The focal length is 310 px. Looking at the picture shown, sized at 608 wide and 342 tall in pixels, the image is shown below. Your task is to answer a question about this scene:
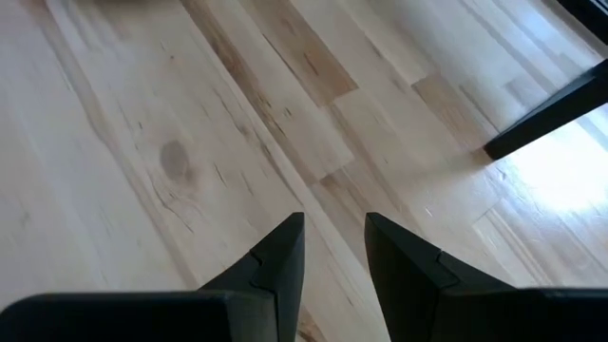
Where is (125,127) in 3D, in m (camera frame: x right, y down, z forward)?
(-0.121, -0.028, 0.200)

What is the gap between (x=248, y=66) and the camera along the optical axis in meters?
0.240

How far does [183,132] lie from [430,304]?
7.50 inches

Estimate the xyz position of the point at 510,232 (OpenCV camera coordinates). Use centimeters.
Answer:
(15.1, 4.6, 23.0)

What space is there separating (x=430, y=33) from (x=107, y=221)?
31.3cm

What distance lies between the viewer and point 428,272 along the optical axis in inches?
2.50

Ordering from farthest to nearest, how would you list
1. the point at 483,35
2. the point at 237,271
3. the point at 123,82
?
the point at 483,35 → the point at 123,82 → the point at 237,271

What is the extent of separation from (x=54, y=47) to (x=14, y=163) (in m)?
0.089

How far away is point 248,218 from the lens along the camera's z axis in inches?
7.64

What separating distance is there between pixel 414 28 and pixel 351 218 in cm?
20.7

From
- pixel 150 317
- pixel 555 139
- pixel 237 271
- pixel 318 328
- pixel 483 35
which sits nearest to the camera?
pixel 150 317

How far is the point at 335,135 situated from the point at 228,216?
0.098 m

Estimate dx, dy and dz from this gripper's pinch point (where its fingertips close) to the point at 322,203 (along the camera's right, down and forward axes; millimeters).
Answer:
(-2, 4, 99)

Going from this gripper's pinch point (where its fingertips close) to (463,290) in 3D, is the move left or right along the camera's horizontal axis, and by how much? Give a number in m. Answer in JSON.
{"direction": "right", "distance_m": 0.017}

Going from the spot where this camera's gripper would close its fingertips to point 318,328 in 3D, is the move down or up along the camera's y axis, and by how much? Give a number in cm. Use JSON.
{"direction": "down", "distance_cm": 7.3}

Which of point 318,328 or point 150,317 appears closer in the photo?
point 150,317

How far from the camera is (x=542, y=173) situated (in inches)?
10.21

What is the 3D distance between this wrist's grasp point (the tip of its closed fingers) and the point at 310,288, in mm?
93

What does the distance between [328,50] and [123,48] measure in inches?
6.24

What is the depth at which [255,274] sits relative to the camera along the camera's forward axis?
0.208 feet

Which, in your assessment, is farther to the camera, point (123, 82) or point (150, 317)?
point (123, 82)

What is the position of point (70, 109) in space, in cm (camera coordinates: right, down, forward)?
(-15.5, -4.0, 19.8)

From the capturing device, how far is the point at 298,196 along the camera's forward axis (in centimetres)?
20.7

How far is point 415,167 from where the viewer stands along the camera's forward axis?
0.235m

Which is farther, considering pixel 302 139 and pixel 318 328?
pixel 302 139

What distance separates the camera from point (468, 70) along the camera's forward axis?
11.47 inches

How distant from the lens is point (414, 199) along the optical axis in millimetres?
224
